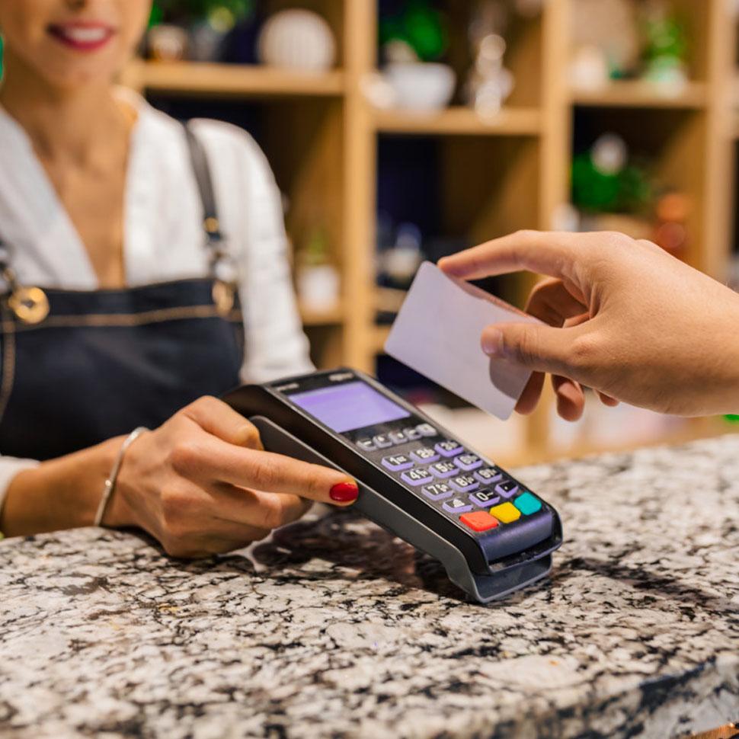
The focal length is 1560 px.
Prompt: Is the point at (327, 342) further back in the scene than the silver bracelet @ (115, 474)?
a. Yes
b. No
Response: a.

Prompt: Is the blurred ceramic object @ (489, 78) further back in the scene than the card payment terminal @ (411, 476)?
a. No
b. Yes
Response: b.

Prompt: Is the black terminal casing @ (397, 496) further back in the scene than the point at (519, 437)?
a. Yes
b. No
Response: b.

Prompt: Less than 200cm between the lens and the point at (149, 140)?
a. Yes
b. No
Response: a.

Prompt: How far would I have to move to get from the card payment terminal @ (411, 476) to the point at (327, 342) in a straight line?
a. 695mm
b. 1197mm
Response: b.

